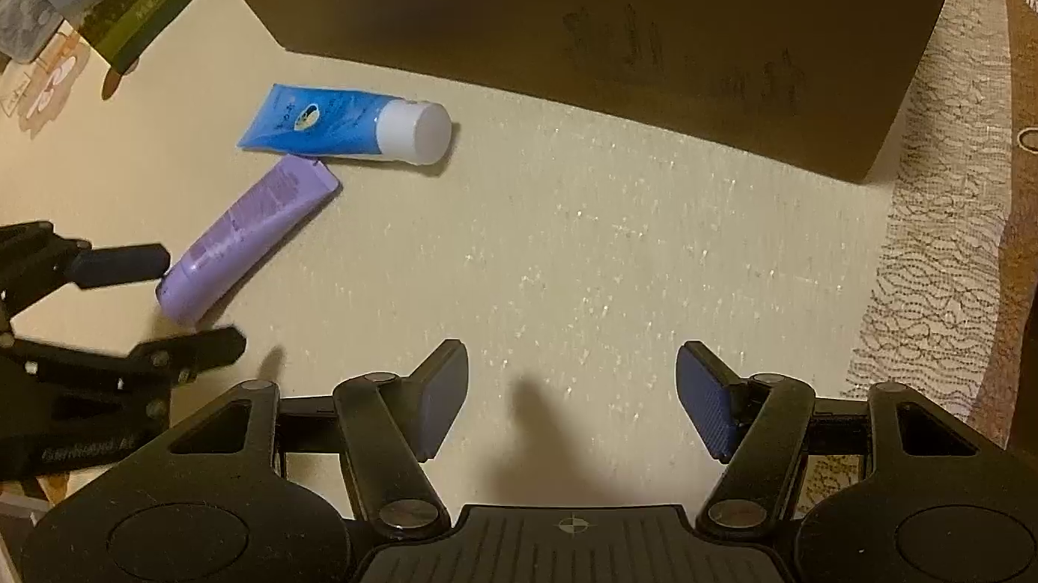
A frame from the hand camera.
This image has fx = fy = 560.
**Question:** For my lab report, what is the width of the white cap? (Unit: m)
**Answer:** Roughly 0.034 m

**Question:** Of the white cap and the brown box, which is a longer way from the camera?
**Answer:** The white cap

**Question:** Any idea how far the white cap at (415,133) is from the worktop at (612,240)? (Unit: m)
**Answer:** Roughly 0.092 m

